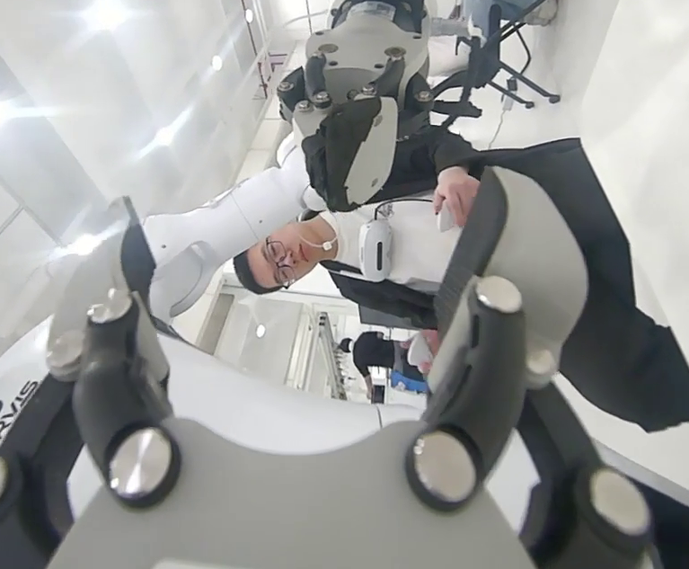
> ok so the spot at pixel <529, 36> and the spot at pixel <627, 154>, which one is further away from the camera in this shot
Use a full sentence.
Given the spot at pixel <529, 36> and the spot at pixel <627, 154>, the farther one from the lens is the spot at pixel <529, 36>.
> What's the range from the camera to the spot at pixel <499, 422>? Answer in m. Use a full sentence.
The camera is separated from the spot at pixel <499, 422> by 0.073m.
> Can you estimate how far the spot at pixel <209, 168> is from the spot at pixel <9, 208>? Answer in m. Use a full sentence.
The spot at pixel <209, 168> lies at a distance from the spot at pixel <9, 208> of about 2.356m.
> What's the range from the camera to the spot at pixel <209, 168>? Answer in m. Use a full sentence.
From the look of it, the spot at pixel <209, 168> is 5.076m from the camera.
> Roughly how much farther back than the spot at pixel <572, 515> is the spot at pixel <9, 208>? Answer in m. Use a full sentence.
From the camera, the spot at pixel <9, 208> is more distant than the spot at pixel <572, 515> by 3.202m.
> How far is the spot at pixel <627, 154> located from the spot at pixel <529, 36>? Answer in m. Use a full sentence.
The distance of the spot at pixel <627, 154> from the spot at pixel <529, 36> is about 2.931m.
